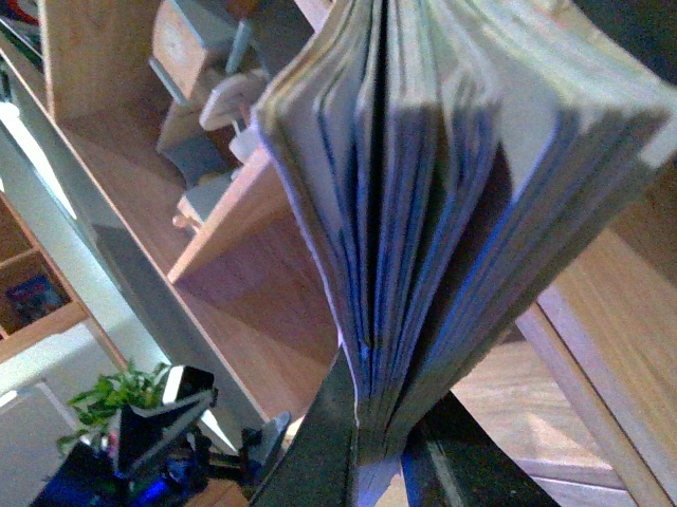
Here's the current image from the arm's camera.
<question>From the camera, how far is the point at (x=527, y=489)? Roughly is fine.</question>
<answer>6 cm.</answer>
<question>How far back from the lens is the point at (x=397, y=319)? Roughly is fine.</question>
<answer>7 cm.</answer>
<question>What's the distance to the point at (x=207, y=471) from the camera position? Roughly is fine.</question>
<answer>37 cm.</answer>
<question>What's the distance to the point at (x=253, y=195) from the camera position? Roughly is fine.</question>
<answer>43 cm.</answer>
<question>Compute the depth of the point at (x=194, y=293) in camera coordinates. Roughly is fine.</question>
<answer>69 cm.</answer>
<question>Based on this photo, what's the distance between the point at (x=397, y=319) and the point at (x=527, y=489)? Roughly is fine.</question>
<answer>3 cm.</answer>
